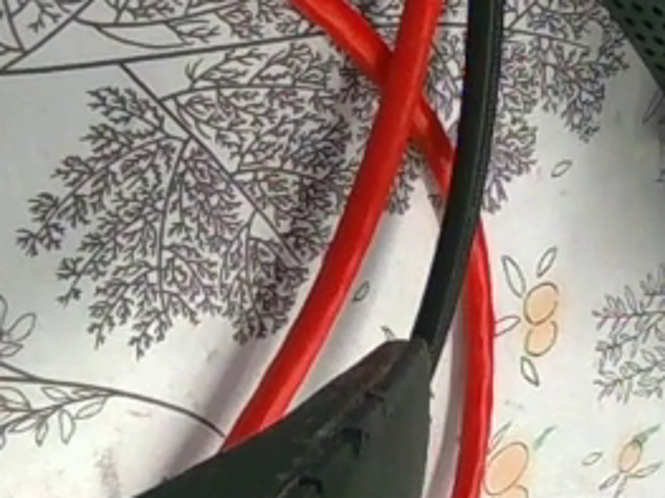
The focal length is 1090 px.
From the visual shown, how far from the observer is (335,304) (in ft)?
0.589

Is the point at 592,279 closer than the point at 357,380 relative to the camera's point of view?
No

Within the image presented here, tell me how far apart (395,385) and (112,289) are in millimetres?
58

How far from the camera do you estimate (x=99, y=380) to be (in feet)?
0.566

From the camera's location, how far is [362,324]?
197 mm

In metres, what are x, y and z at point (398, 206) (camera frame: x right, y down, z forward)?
(0.012, -0.008, 0.194)

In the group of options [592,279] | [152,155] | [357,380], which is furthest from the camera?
[592,279]

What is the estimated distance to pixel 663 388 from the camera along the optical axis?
0.256 meters

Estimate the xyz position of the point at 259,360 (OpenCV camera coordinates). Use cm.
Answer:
(-1.1, 1.8, 18.7)

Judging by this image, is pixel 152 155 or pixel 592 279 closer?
pixel 152 155

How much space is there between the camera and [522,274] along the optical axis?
0.710 feet

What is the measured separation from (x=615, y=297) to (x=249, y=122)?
101 millimetres

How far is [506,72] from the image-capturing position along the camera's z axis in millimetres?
199

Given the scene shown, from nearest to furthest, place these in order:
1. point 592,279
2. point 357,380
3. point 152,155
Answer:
point 357,380 → point 152,155 → point 592,279

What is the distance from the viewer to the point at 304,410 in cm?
12.0

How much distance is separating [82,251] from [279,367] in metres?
0.036

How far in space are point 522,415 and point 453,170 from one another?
6.9cm

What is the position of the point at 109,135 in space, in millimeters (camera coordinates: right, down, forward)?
(-30, -16, 163)

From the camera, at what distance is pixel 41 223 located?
16.1 cm

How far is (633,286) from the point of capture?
239 mm

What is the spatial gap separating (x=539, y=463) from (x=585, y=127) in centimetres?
7.5

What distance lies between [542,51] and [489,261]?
42mm
